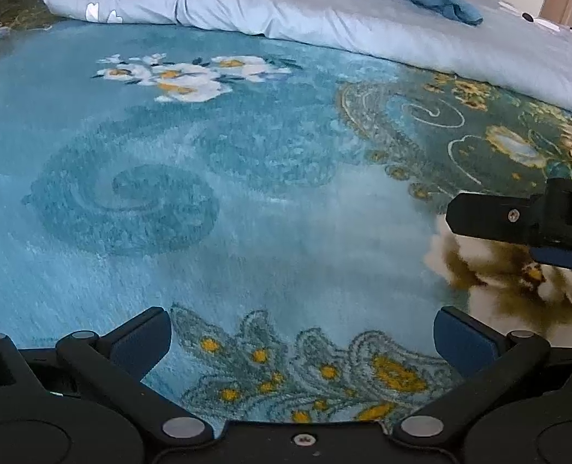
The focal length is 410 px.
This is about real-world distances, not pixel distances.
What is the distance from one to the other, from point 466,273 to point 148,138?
263 mm

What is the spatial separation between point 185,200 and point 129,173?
5.4 centimetres

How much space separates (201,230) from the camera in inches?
9.64

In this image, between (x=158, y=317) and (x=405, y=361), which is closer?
(x=158, y=317)

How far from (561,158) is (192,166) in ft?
1.306

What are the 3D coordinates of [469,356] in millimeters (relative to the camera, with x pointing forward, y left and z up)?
(107, -53, -37)

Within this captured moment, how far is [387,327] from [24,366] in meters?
0.175

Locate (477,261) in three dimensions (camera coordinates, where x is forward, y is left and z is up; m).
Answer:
(0.248, -0.126, -0.021)

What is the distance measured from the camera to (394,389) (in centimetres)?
18.0

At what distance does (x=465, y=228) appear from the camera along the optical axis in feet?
0.543

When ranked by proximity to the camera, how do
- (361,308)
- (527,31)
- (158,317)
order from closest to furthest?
(158,317), (361,308), (527,31)

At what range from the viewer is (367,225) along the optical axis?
0.266 metres

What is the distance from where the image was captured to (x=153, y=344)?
121mm

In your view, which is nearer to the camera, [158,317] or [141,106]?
[158,317]

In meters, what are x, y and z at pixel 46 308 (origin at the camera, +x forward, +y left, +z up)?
(0.187, 0.127, -0.042)

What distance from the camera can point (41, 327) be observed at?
0.179 m

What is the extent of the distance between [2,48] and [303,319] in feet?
1.978

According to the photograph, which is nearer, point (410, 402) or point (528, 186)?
point (410, 402)

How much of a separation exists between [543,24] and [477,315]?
4.386 ft

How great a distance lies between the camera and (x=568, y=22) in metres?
2.504

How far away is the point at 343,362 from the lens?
0.621ft

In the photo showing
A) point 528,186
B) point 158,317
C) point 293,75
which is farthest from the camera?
point 293,75

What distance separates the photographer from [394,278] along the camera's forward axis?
0.233 m
